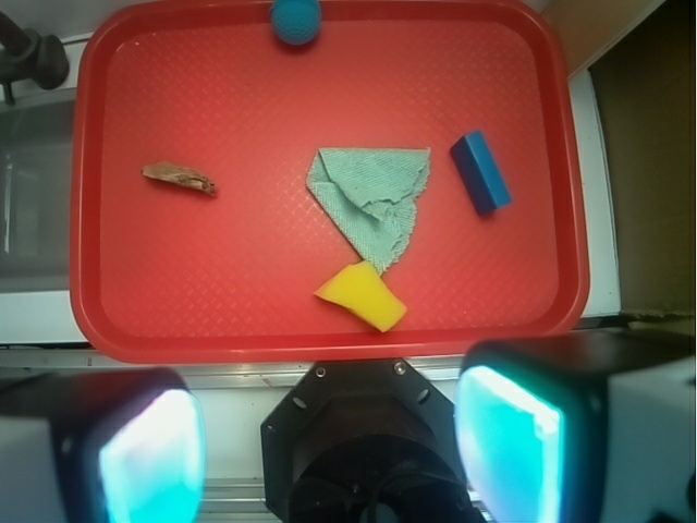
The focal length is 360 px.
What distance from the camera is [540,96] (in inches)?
11.71

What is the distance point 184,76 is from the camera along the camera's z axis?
29.2 cm

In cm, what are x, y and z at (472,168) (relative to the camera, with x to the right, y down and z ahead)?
(10.8, -7.5, 27.2)

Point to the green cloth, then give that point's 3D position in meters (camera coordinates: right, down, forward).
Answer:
(373, 196), at (0.032, -0.054, 0.275)

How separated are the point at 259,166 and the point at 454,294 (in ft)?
0.61

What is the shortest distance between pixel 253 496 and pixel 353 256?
0.673ft

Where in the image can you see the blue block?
(479, 173)

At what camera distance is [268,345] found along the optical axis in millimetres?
273

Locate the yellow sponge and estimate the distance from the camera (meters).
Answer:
[362,295], 0.260 meters

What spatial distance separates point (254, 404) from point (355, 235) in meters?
0.15

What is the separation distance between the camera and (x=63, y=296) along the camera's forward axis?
287 millimetres

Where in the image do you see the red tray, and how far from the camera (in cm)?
[328, 347], 27.1 cm

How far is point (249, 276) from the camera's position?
28.4 centimetres

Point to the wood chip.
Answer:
(180, 178)

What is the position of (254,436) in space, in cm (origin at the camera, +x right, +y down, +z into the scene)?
(-6.0, 13.3, 27.8)

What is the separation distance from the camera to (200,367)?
0.917 ft

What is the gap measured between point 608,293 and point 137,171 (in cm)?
40.7

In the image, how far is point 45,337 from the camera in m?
0.28

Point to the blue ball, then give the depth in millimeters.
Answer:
[296,20], 270 millimeters

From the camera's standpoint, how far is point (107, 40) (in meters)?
0.28
